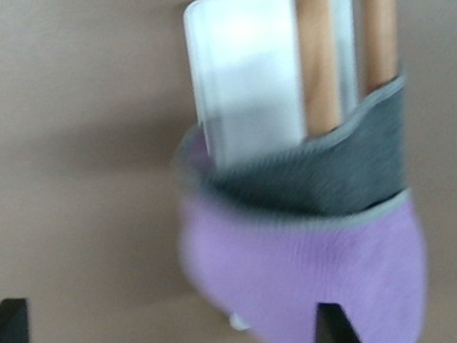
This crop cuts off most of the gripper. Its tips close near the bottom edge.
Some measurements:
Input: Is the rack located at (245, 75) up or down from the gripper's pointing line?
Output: Shift up.
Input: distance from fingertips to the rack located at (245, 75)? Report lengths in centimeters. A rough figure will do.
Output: Approximately 20 centimeters.
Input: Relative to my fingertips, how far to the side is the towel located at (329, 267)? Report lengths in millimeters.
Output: Probably 65 millimeters right.
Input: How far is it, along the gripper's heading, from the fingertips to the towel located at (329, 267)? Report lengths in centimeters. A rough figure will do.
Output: The towel located at (329, 267): 6 centimeters.
